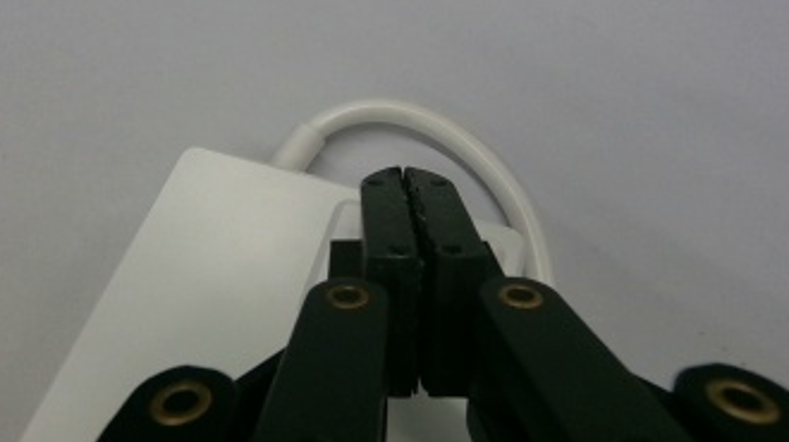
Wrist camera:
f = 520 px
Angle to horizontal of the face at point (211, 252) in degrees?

2

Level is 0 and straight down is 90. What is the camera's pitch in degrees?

65

